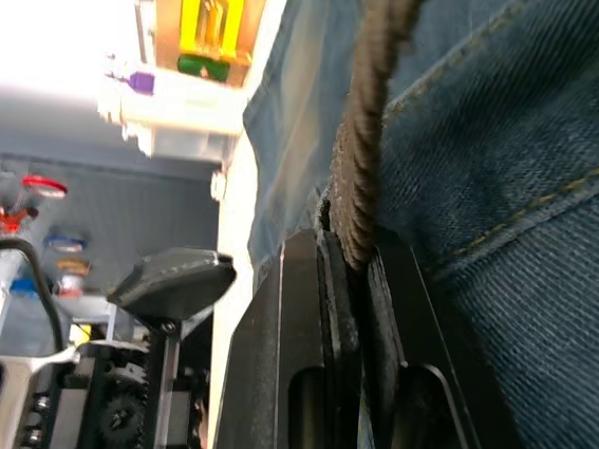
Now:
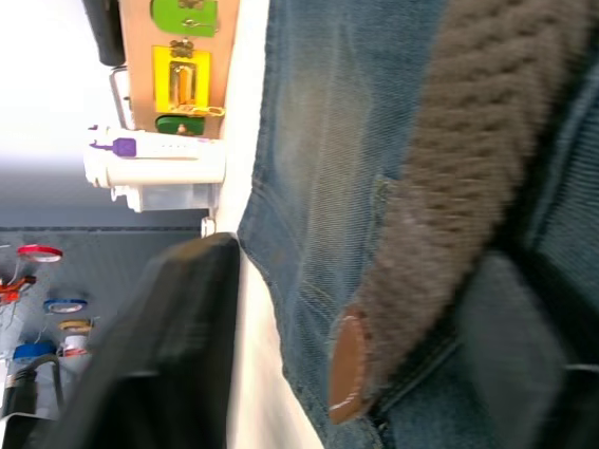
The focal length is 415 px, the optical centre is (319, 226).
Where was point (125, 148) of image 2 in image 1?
[142, 83]
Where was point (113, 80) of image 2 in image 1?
[138, 12]
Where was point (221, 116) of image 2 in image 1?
[247, 65]
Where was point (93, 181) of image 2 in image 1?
[105, 115]
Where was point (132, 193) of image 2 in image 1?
[144, 134]
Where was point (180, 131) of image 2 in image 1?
[202, 74]
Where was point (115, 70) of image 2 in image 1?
out of view
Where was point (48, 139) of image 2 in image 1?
[55, 76]
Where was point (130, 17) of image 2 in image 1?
out of view
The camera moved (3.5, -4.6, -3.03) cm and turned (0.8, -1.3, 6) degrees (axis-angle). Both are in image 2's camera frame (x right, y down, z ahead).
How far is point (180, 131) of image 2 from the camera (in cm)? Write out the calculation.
In image 1: (202, 74)
Lens distortion: small
With the camera's turn undone = (202, 74) rotated by (-0.8, 1.3, -6) degrees = (198, 94)
Parallax in y = 94 - 131 = -37 px
Pixels from centre = 94 - 226 = -132 px
Depth = (focal length · move down - pixels from centre · move ahead) / parallax = (415 · (-4.6) - (-132) · (-3.03)) / (-37) = (-1909 - 399.96) / (-37) = -2308.96 / (-37) = 62.4 cm
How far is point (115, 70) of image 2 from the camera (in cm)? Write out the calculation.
In image 1: out of view, so can't triangulate
Depth by eye ≈ 57.5 cm
